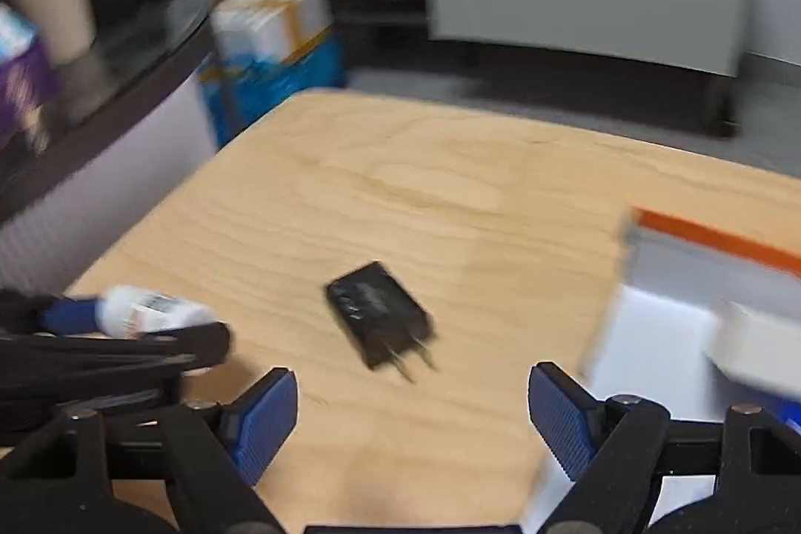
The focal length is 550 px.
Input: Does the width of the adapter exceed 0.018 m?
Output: yes
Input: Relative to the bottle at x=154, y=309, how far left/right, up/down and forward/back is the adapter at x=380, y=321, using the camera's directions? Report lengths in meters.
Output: 0.093 m right; 0.007 m down; 0.034 m forward
